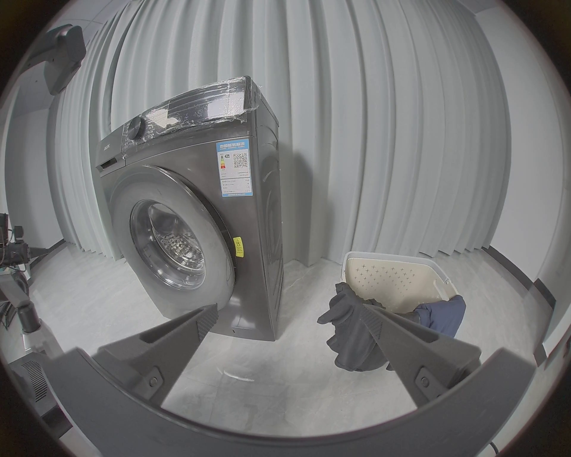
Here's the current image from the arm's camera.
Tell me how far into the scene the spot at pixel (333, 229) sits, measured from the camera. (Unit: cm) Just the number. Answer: 95.0
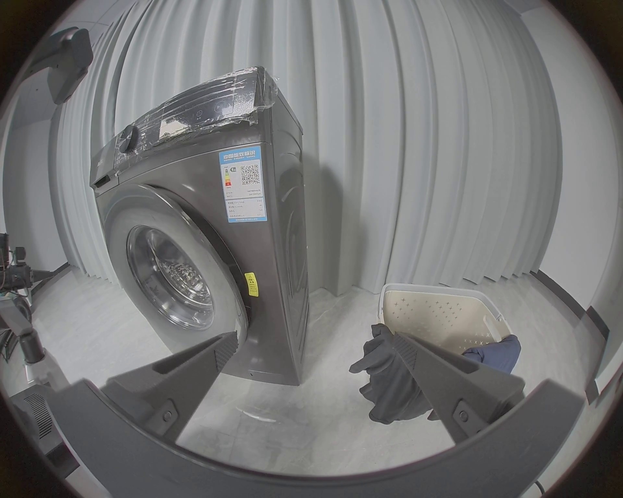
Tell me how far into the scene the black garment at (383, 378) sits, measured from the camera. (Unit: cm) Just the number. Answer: 28.2
